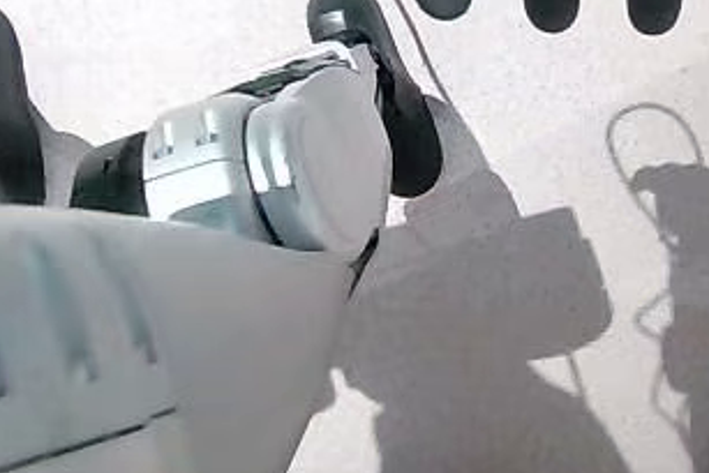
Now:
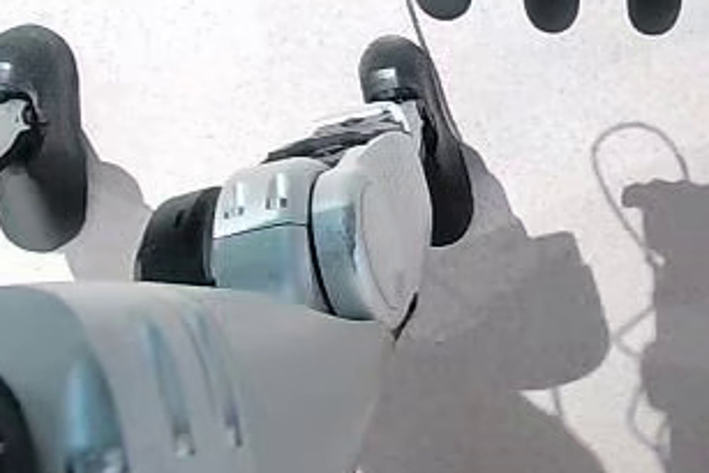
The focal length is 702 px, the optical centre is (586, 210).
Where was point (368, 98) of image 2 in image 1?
[315, 41]
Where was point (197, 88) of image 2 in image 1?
[143, 50]
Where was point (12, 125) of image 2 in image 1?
out of view
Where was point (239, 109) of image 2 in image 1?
[189, 69]
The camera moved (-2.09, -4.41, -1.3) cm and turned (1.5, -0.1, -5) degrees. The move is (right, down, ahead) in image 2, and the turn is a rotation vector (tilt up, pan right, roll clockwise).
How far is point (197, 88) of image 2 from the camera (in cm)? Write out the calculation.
Match in image 1: (143, 50)
Lens distortion: too large to triangulate
Depth by eye ≈ 62.1 cm
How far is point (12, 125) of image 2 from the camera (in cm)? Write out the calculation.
Match in image 1: out of view, so can't triangulate
Depth by eye ≈ 54.4 cm
